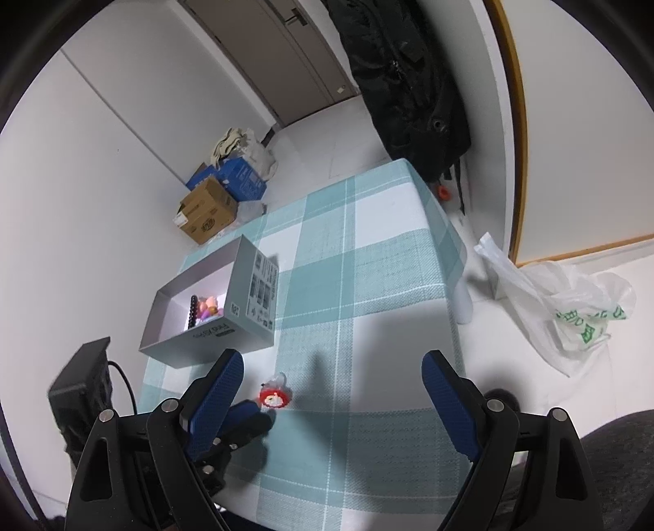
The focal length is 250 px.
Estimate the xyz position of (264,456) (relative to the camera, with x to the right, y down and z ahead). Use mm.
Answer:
(-56, 139, 163)

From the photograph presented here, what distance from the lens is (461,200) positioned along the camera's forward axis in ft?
1.858

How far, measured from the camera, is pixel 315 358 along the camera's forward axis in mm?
194

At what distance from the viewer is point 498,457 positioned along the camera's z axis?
4.4cm

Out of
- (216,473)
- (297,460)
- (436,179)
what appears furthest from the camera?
(436,179)

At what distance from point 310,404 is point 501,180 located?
374 millimetres

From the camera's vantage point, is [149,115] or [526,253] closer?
[526,253]

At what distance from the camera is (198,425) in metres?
0.063

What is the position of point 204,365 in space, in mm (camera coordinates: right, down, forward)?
(-149, 95, 254)

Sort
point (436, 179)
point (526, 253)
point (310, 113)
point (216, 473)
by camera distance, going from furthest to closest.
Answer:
1. point (310, 113)
2. point (436, 179)
3. point (526, 253)
4. point (216, 473)

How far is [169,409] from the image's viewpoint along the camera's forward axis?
0.064 metres

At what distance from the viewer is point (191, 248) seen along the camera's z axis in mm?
1189

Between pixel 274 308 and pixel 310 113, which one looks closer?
pixel 274 308

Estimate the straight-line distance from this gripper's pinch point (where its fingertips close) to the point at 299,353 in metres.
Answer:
0.083

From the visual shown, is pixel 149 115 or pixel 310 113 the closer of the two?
pixel 149 115

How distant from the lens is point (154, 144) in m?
0.976

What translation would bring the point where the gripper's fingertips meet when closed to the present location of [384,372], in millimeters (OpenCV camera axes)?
(34, 24, 32)

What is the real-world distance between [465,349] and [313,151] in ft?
4.747

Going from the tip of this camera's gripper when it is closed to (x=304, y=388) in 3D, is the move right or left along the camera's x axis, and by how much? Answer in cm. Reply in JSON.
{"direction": "left", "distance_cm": 2.4}

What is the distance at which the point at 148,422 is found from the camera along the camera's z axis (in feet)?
0.181

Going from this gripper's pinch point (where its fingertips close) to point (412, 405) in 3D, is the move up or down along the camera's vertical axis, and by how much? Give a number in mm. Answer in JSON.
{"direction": "down", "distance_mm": 40}

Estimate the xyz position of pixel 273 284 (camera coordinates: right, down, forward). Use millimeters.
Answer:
(-63, 1, 260)

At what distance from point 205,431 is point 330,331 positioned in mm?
142

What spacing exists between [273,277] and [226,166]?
1296 mm

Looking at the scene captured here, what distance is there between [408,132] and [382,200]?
0.683ft

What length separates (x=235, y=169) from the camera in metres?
1.210

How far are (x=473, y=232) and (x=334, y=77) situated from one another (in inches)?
80.45
